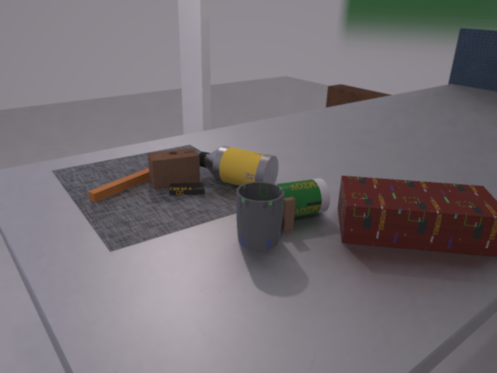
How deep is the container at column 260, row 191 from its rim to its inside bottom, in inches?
2.9 inches
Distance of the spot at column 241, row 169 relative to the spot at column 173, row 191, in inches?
5.0 inches
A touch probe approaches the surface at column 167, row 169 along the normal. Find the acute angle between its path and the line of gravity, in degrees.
90°
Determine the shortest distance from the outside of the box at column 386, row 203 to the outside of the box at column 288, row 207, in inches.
2.8 inches
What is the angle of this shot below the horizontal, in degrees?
24°
